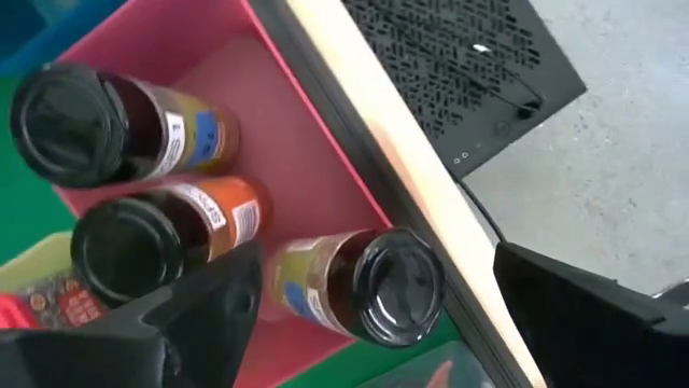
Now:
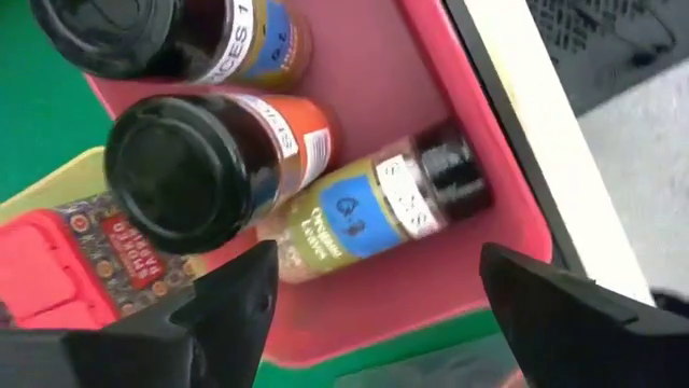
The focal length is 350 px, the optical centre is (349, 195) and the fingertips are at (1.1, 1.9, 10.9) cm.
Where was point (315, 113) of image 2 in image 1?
[244, 189]
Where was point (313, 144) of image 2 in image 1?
[241, 215]
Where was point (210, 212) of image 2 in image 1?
[159, 276]
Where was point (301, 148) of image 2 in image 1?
[229, 219]
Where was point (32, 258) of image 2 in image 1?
out of view
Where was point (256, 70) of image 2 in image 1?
[192, 162]
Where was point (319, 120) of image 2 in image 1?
[247, 194]
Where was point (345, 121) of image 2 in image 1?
[272, 191]
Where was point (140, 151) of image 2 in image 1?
[99, 239]
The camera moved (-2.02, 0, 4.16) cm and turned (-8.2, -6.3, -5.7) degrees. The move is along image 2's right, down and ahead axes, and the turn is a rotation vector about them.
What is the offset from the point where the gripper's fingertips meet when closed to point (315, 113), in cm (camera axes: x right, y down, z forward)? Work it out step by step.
In image 1: (244, 189)
Lens distortion: small
With the camera's turn undone = (244, 189) rotated by (8.2, 6.3, 5.7) degrees = (287, 131)
Shift in x = 287 - 315 = -28 px
Pixels from centre = 287 - 349 = -62 px
Depth = (focal length * move right - pixels from centre * move ahead) / shift = (350 * (-2.02) - (-62) * 4.16) / (-28) = (-707 - (-257.92)) / (-28) = -449.08 / (-28) = 16.0 cm
Right of the camera = (x - centre x) * depth / focal length = (315 - 349) * 16.0 / 350 = -1.6 cm
Down from the camera = (y - centre y) * depth / focal length = (113 - 195) * 16.0 / 350 = -3.7 cm
From the fingertips = (right, down, depth) - fingertips = (-1.6, -3.7, 16.0) - (1.1, 1.9, 10.9) = (-2.7, -5.6, 5.1) cm
Between the fingers? no
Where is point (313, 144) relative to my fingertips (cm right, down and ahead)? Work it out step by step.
In image 1: (241, 215)
Lens distortion: small
With the camera's turn undone = (241, 215) rotated by (8.2, 6.3, 5.7) degrees = (283, 156)
Shift in x = 283 - 313 = -30 px
Pixels from centre = 283 - 349 = -66 px
Depth = (focal length * move right - pixels from centre * move ahead) / shift = (350 * (-2.02) - (-66) * 4.16) / (-30) = (-707 - (-274.56)) / (-30) = -432.44 / (-30) = 14.4 cm
Right of the camera = (x - centre x) * depth / focal length = (313 - 349) * 14.4 / 350 = -1.5 cm
Down from the camera = (y - centre y) * depth / focal length = (144 - 195) * 14.4 / 350 = -2.1 cm
From the fingertips = (right, down, depth) - fingertips = (-1.5, -2.1, 14.4) - (1.1, 1.9, 10.9) = (-2.6, -4.0, 3.5) cm
Between the fingers? no
